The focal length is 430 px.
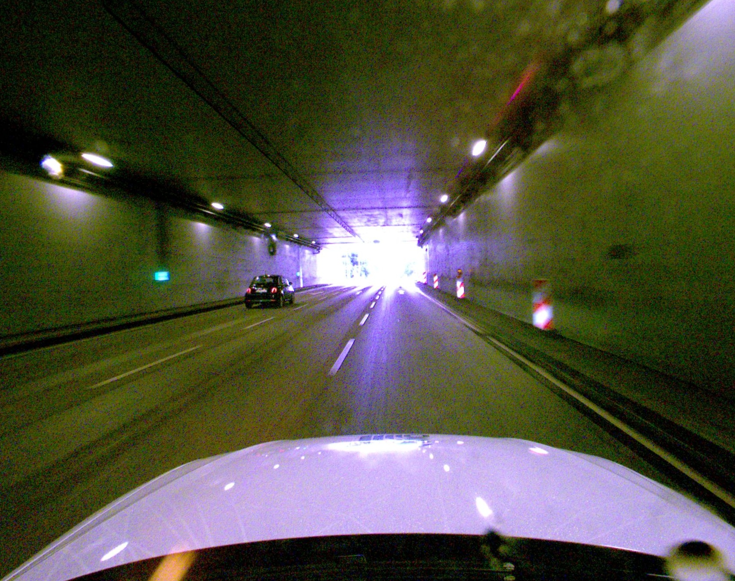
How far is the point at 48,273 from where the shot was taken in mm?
11794

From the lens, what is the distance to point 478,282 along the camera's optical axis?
1720 centimetres

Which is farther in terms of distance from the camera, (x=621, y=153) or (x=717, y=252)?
(x=621, y=153)

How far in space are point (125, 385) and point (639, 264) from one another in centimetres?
743

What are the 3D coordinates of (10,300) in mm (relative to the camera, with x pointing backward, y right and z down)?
(-10698, -8383, 209)

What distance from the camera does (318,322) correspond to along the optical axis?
1326 centimetres

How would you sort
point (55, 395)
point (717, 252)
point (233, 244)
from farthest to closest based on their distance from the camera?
point (233, 244) > point (55, 395) > point (717, 252)

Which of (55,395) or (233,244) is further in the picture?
(233,244)

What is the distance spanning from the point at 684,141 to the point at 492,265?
9925 millimetres

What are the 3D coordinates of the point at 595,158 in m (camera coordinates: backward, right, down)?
(-6.93, 3.81, -2.16)

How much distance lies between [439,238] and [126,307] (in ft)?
68.1

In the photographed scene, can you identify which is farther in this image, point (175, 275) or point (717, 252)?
point (175, 275)

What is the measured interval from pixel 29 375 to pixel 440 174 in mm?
13911

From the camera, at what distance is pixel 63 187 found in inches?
489

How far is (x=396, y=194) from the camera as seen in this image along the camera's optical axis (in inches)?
828

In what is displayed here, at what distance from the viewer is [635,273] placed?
598 centimetres

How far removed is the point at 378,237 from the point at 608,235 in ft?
136

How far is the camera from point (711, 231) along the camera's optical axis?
14.7 ft

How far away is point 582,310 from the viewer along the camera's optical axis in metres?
7.84

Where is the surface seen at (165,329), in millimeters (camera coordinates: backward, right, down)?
(-13102, -5873, 1093)

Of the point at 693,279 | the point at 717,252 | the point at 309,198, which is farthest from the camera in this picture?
the point at 309,198

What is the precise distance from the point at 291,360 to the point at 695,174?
6.41 meters

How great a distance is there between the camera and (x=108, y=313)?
14.2m
